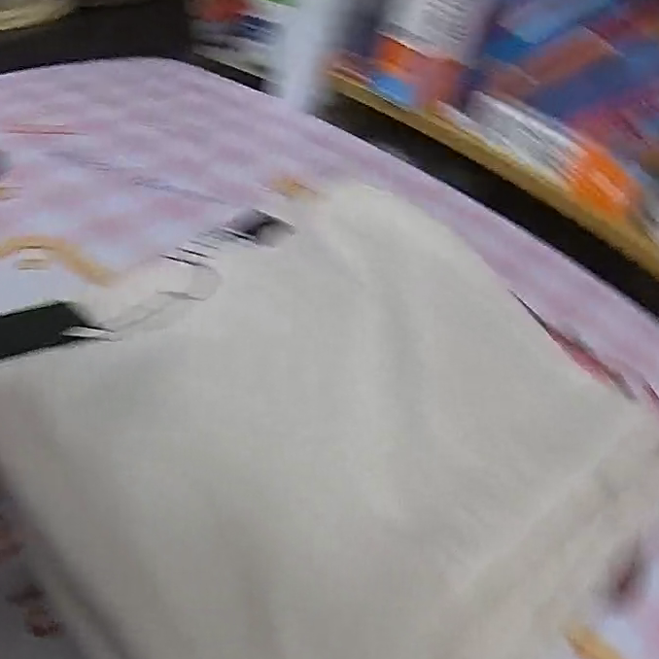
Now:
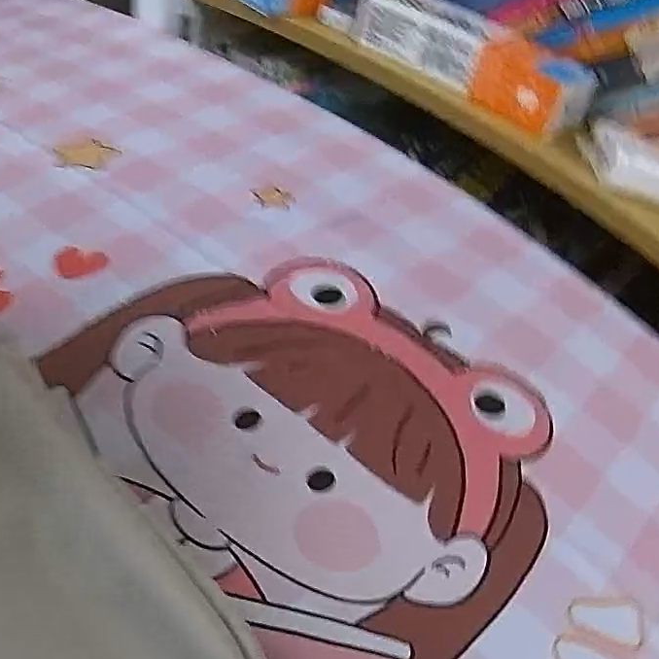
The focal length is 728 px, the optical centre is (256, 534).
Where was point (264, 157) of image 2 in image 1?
[424, 211]
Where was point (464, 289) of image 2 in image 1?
[584, 313]
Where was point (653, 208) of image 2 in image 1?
out of view
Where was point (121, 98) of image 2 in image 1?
[297, 152]
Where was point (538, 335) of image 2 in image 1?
[638, 348]
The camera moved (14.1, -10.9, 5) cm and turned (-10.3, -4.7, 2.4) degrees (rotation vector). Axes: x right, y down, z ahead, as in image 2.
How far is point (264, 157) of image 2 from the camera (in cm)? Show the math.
Same point in image 1: (424, 211)
Lens distortion: too large to triangulate
Depth by eye ~ 36.4 cm
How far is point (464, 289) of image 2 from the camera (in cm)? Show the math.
Same point in image 1: (584, 313)
Lens distortion: too large to triangulate
Depth by eye ~ 32.4 cm
